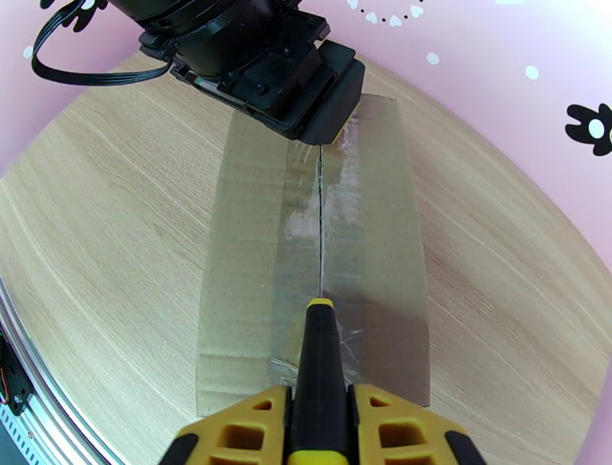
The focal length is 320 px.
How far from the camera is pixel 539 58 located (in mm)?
320

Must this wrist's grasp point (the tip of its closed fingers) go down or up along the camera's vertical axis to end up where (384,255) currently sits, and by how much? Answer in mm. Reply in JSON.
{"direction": "up", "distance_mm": 39}

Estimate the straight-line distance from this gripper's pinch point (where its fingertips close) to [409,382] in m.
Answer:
0.09

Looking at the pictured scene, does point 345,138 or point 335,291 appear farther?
point 345,138

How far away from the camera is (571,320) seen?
1.273ft

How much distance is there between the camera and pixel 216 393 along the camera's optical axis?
144mm

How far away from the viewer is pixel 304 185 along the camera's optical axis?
7.95 inches

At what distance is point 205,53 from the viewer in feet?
0.40

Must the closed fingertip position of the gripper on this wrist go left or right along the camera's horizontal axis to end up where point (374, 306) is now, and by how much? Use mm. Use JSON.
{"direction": "right", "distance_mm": 31}

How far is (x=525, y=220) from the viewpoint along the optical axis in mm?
441

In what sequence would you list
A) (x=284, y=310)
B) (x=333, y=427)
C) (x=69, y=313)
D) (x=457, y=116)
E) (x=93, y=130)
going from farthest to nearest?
(x=457, y=116)
(x=93, y=130)
(x=69, y=313)
(x=284, y=310)
(x=333, y=427)

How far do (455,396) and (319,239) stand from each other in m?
0.28

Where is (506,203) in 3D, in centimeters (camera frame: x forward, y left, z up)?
(44.6, -30.8, 5.8)

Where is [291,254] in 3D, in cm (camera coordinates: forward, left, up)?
(18.2, 1.4, -0.8)

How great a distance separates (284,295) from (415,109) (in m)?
0.44

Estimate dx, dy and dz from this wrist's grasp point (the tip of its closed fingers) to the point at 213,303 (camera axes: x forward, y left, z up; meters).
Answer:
(0.075, 0.057, 0.014)

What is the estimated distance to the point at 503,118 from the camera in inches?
17.53

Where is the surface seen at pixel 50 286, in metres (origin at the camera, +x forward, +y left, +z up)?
(0.289, 0.336, -0.060)

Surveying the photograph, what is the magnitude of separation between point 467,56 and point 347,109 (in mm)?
385

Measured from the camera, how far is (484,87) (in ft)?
1.41

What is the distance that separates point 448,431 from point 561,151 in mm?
552

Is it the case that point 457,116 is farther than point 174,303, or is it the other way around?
point 457,116

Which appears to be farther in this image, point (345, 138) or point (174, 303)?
point (174, 303)

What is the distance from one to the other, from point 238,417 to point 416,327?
13.1 centimetres

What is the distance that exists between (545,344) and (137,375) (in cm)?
54.4

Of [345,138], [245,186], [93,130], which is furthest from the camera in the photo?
[93,130]

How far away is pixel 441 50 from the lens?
0.43 meters
